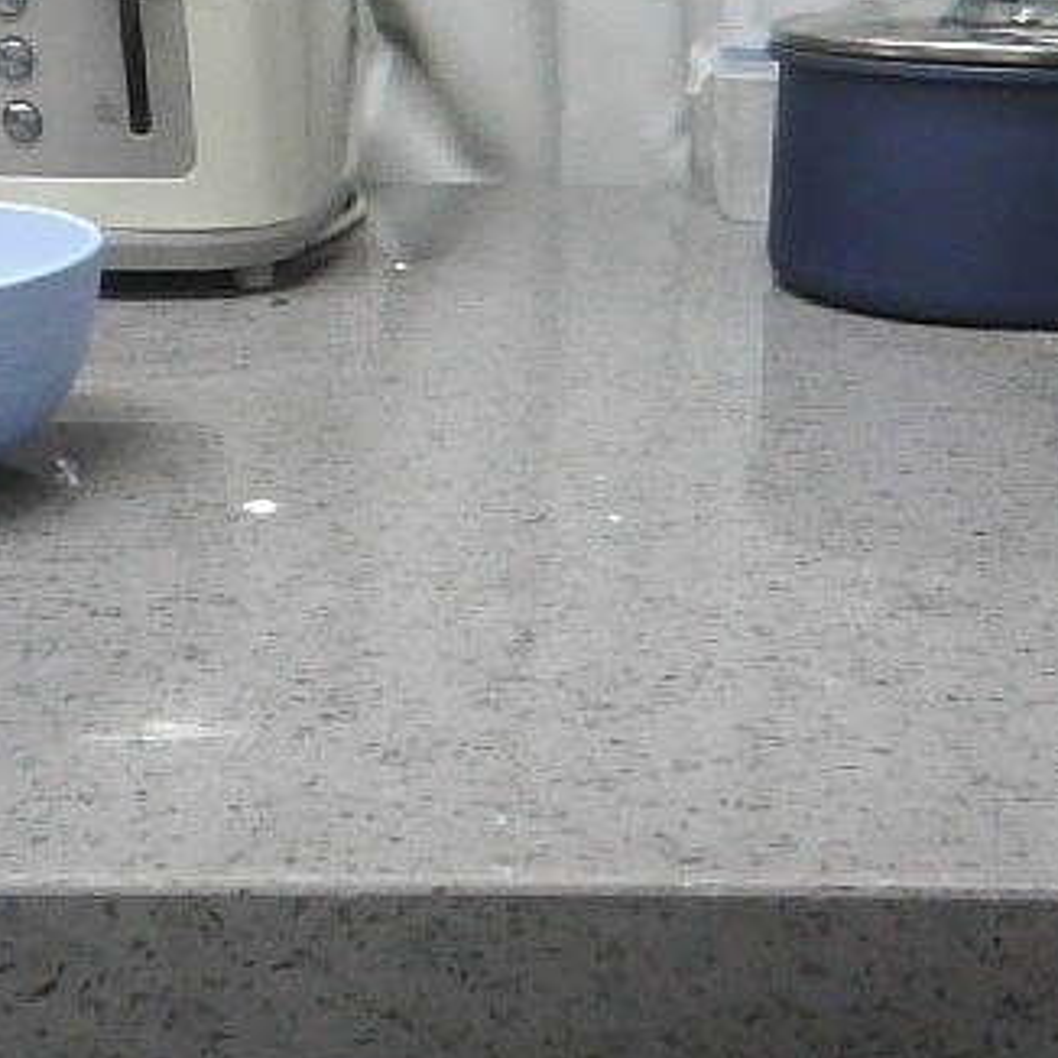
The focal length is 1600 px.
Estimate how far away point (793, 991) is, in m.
0.25
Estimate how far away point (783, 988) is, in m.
0.25
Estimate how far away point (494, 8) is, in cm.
83.6
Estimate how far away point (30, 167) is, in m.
0.56
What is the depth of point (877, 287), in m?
0.55
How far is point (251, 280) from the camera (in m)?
0.60
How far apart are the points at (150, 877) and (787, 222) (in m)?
0.41
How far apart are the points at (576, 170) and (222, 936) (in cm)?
65.1
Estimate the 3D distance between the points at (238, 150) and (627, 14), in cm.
30.3
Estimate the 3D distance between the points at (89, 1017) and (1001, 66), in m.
0.41
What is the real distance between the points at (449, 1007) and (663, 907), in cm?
3.8
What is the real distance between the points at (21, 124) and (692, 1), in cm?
41.2
